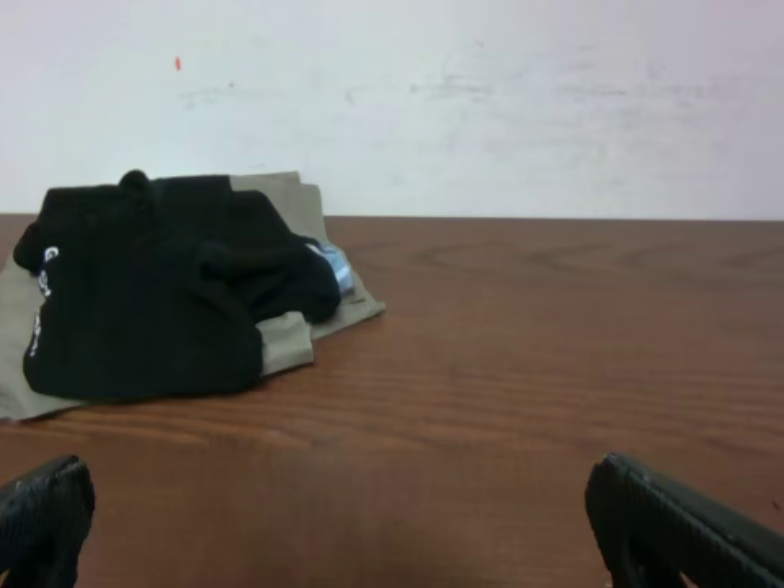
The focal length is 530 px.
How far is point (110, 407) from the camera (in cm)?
34.8
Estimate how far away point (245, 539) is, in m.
0.27
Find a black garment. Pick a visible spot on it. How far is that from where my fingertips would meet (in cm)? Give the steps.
Where the fingertips would meet: pixel (337, 482), depth ≈ 9.5 cm
Black garment: pixel (170, 260), depth ≈ 35.7 cm
Forward = object depth − fingertip depth = 35.7 − 9.5 = 26.2 cm
Right of the fingertips ≈ -11.5 cm
Down from the fingertips ≈ -5.7 cm
Distance = √(forward² + right² + down²) = √(26.2² + (-11.5)² + (-5.7)²) = 29.2 cm
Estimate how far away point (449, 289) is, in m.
0.47
